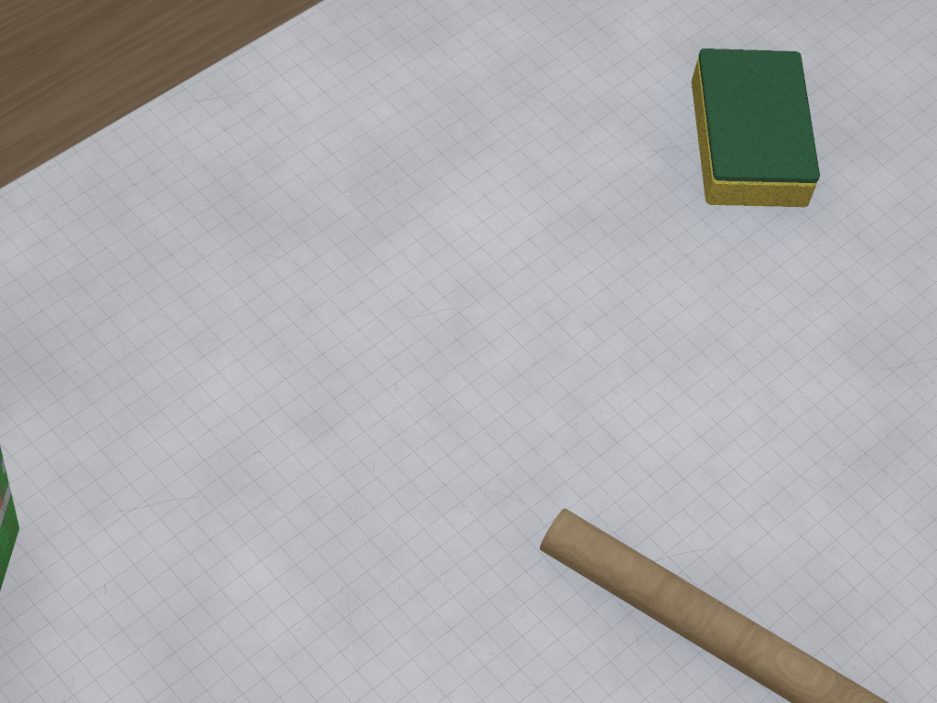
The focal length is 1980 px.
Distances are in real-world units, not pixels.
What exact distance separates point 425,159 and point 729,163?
175mm

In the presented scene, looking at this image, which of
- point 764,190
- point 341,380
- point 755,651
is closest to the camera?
point 755,651

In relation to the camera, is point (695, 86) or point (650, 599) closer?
point (650, 599)

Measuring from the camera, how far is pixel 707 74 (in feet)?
3.818

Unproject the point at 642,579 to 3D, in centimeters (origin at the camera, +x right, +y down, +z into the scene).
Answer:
(8.8, 11.5, 99.4)

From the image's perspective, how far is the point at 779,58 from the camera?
1.175m

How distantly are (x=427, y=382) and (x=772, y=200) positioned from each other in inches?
9.31

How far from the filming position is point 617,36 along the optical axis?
121.3 cm

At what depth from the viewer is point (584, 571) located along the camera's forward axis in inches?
39.56

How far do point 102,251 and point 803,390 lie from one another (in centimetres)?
39.5

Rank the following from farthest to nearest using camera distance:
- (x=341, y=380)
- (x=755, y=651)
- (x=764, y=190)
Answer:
(x=764, y=190), (x=341, y=380), (x=755, y=651)

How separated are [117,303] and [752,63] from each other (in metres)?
0.398

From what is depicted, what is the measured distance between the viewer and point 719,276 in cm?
112.6

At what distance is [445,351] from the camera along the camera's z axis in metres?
1.083

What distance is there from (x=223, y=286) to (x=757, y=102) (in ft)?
1.079

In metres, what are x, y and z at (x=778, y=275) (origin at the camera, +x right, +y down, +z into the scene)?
(0.177, -0.044, 1.130)

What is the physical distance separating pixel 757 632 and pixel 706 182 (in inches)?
11.37

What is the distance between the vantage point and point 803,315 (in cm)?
111.7

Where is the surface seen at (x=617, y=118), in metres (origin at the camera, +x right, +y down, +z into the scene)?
(0.089, -0.139, 1.179)

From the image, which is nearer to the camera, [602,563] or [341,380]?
[602,563]

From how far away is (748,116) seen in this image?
1.150 meters

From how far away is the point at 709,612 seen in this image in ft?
3.239
